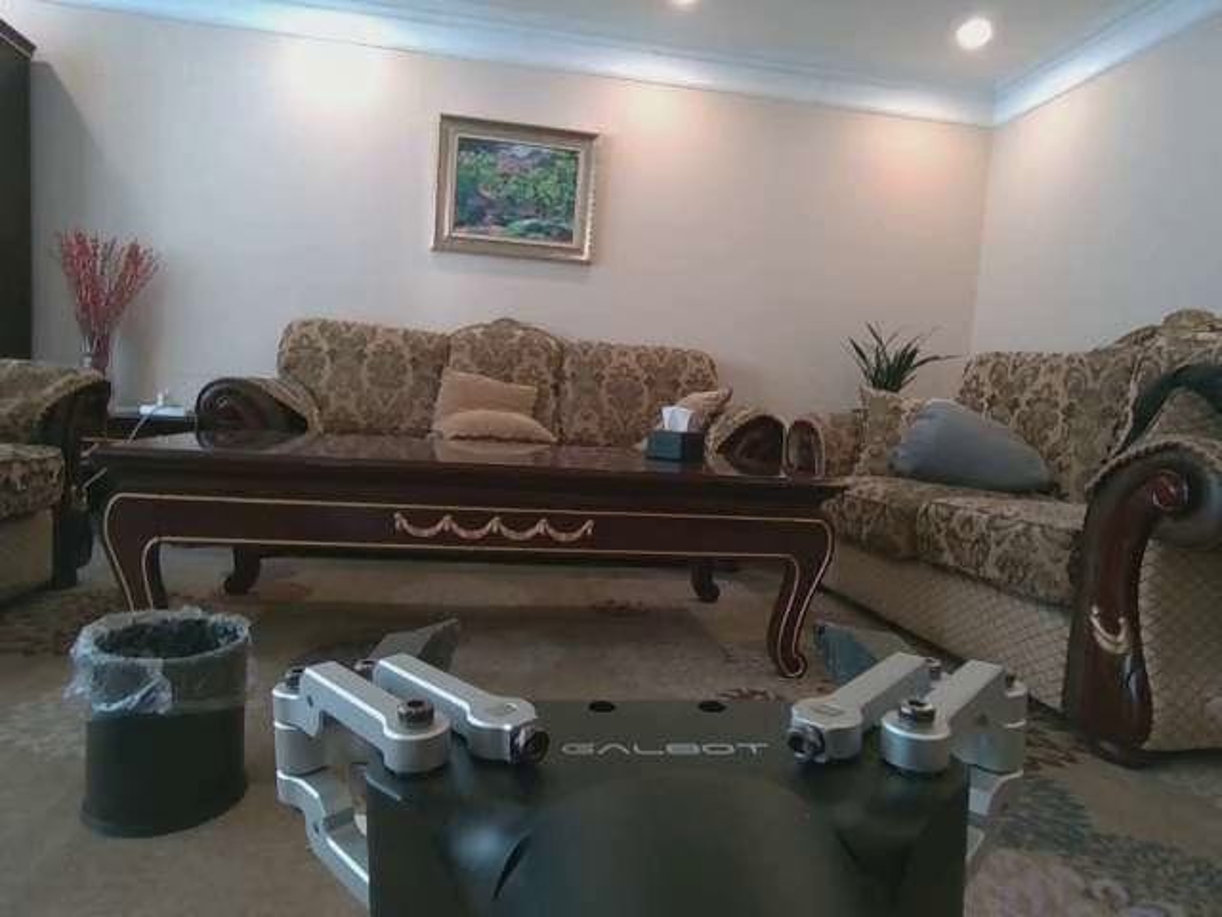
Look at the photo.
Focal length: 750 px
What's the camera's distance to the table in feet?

5.6 feet

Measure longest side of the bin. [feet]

1.2 feet

